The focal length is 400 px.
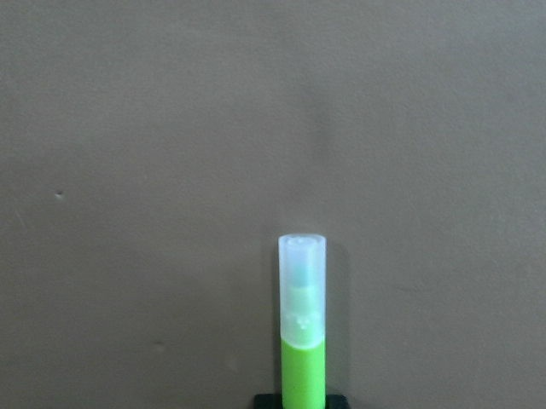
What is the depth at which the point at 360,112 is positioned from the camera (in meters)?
0.131

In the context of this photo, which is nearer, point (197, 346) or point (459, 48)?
point (459, 48)

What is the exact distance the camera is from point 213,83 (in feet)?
0.429

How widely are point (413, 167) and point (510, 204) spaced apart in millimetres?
36

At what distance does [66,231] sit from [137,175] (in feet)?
0.111

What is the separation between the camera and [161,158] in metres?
0.136

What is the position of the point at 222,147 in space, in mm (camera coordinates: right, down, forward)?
(-17, -20, 134)

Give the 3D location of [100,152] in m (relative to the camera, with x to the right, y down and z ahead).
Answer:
(-0.059, -0.019, 0.136)

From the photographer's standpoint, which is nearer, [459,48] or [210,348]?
[459,48]

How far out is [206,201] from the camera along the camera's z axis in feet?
0.452

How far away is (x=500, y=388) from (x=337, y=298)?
70 mm

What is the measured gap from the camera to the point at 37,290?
145 mm

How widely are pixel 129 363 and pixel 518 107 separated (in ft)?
0.538

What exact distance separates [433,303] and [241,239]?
72 millimetres

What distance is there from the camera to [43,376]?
152mm

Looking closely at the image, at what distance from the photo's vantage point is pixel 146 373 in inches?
5.90

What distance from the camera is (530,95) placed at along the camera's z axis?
0.423 ft

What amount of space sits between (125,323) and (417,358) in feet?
0.354

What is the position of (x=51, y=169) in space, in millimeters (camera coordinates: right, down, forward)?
(-77, -13, 137)

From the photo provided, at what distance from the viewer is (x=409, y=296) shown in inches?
5.56
